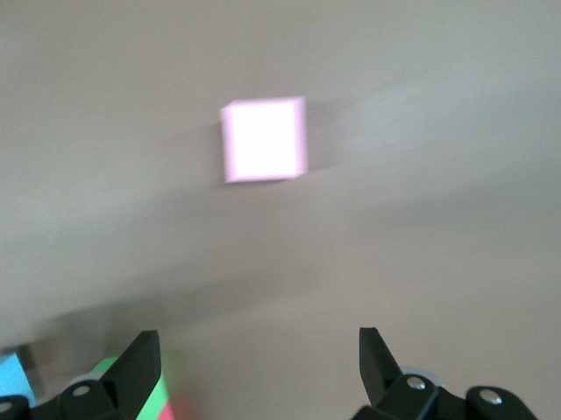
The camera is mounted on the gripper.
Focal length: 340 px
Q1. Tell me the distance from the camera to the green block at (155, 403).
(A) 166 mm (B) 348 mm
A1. B

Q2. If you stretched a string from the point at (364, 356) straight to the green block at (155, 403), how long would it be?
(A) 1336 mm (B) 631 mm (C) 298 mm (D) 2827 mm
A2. C

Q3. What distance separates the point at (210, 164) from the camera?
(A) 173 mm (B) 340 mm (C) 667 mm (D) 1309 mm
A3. B

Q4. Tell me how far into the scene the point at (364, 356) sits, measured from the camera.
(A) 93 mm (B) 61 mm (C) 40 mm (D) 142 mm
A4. D

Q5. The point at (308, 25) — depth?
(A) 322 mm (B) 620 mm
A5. A

